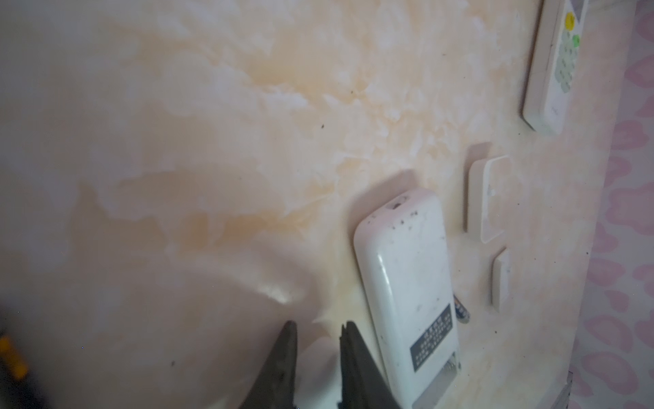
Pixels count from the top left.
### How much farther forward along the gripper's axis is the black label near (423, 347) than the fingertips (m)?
Approximately 0.015 m.

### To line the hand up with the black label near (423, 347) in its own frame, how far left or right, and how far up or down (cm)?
Move 5.7 cm right and 3.1 cm down.

